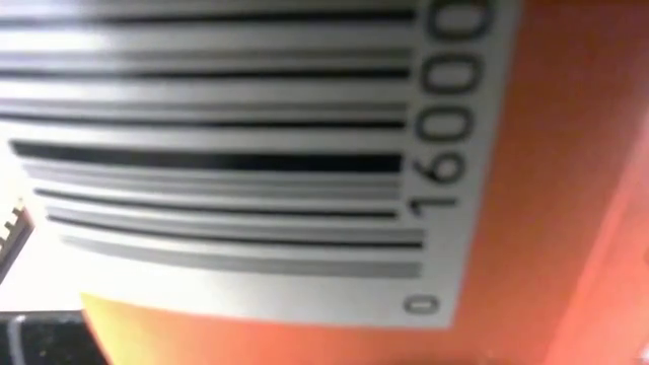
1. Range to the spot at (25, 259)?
38.1 centimeters.
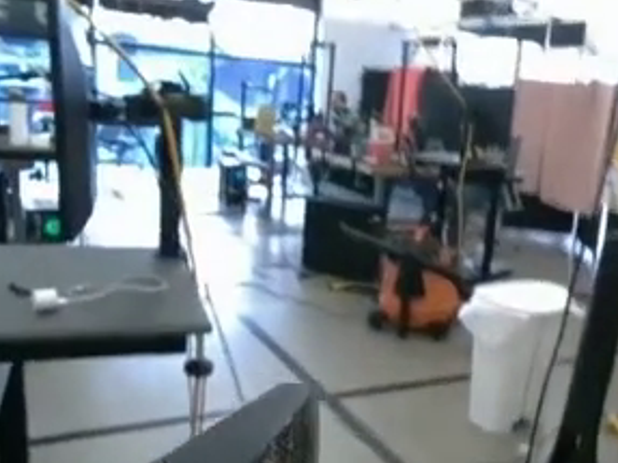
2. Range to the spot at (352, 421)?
309.9 centimeters.
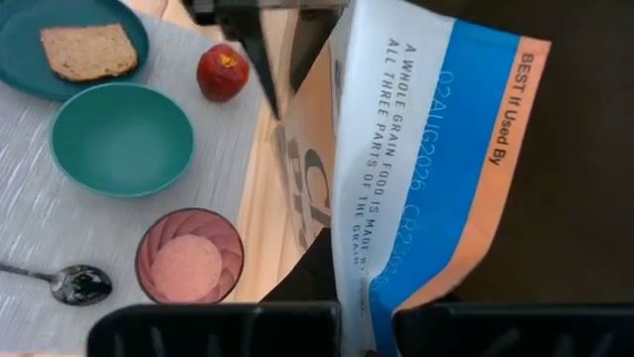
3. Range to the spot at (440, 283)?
7.2 centimeters.
